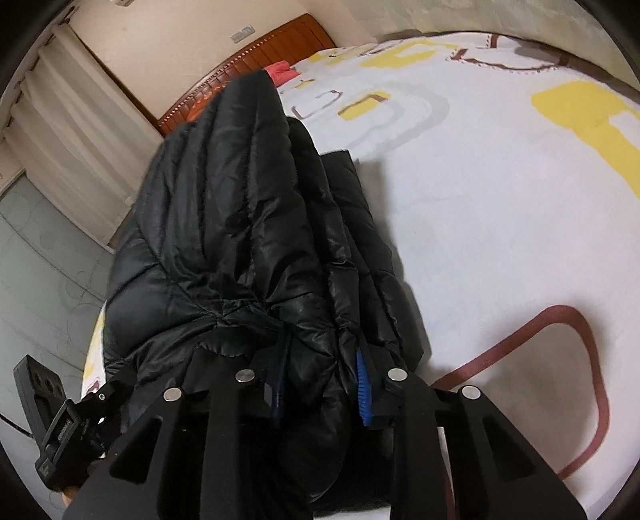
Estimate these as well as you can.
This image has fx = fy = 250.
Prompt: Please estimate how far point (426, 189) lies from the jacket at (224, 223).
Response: Around 0.142 meters.

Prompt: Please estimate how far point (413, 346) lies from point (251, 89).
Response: Around 0.183 meters.

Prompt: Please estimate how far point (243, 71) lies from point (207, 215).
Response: Around 1.760 meters.

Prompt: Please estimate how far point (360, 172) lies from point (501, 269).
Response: Around 0.154 meters.

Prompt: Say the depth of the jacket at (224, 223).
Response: Around 0.122 meters.

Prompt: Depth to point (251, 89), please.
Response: Depth: 0.126 meters.

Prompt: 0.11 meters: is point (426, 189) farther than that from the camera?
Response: Yes

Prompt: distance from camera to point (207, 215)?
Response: Close to 0.129 meters.

